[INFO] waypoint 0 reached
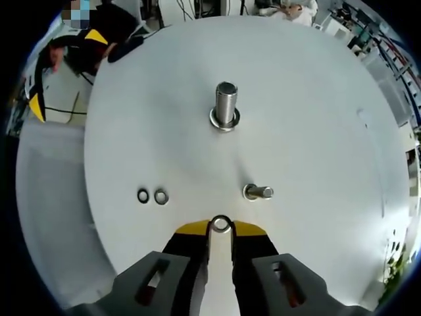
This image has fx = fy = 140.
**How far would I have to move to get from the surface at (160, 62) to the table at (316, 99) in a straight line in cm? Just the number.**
29.6

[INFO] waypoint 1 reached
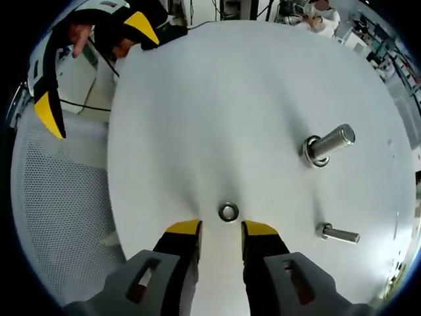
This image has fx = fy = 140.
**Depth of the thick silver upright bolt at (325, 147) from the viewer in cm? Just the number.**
9.6

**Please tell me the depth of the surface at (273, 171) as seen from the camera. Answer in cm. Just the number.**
13.3

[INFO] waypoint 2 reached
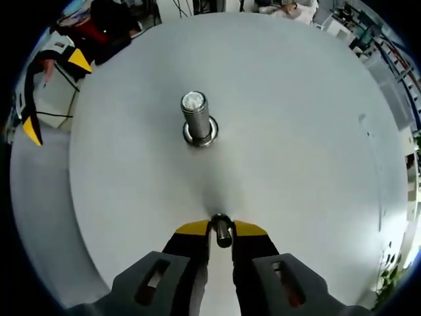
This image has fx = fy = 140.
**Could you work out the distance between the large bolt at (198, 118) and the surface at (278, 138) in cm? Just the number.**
10.3

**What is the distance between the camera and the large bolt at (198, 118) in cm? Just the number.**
9.8

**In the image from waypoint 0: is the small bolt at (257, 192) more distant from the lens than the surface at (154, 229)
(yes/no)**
no

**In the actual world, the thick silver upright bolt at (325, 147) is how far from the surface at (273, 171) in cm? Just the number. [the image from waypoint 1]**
5.9

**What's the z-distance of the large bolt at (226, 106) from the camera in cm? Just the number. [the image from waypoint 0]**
12.1

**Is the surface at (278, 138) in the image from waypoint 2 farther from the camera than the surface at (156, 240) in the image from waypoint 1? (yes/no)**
yes

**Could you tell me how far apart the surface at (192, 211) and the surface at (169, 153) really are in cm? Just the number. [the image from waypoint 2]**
6.7

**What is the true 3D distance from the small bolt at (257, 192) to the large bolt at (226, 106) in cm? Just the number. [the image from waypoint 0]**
8.1

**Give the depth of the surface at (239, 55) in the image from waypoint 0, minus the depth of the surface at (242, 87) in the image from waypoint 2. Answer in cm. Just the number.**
3.6

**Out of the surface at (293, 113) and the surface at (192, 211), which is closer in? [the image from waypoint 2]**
surface at (192, 211)

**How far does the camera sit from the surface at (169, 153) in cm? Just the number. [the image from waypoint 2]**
14.9

